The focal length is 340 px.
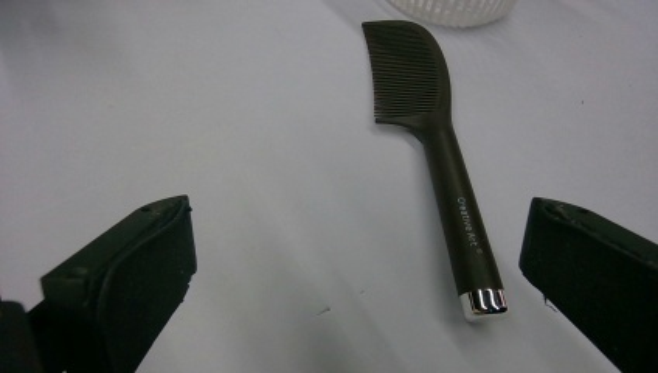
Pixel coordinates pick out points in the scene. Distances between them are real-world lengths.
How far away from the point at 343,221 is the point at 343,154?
4.2 centimetres

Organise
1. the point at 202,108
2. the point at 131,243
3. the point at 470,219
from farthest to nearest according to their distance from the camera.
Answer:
the point at 202,108
the point at 470,219
the point at 131,243

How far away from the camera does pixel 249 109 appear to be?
0.694 ft

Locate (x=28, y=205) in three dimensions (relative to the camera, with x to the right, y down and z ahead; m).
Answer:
(-0.155, 0.010, 0.173)

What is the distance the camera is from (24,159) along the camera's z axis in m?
0.188

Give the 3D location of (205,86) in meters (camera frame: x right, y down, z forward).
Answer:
(-0.081, -0.065, 0.221)

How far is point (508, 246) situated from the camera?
0.170 m

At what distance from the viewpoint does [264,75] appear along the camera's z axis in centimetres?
22.8

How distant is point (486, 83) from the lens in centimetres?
23.0

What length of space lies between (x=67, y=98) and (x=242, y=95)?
4.35 inches

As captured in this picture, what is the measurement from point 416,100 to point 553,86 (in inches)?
4.10

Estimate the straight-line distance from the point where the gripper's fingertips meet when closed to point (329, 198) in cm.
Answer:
6.9

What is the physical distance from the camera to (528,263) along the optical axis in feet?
0.286

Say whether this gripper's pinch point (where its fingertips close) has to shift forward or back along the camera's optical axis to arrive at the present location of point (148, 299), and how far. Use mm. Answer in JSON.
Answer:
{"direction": "back", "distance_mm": 48}

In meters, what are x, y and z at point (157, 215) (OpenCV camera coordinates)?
(-0.037, 0.006, 0.073)

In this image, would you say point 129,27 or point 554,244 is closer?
point 554,244

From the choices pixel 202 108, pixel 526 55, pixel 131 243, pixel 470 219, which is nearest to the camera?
pixel 131 243

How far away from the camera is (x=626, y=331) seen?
65mm

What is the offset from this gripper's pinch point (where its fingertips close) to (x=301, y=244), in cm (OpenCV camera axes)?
(-2.2, 2.3, 5.5)

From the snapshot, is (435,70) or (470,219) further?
(435,70)

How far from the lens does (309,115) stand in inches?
8.28

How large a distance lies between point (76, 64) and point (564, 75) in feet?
1.108

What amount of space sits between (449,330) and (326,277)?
0.059 meters

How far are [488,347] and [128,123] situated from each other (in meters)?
0.227

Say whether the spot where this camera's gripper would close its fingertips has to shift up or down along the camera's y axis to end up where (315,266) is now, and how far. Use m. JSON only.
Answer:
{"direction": "down", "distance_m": 0.032}

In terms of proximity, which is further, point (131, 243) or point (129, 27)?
point (129, 27)

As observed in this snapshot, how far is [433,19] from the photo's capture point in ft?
0.821
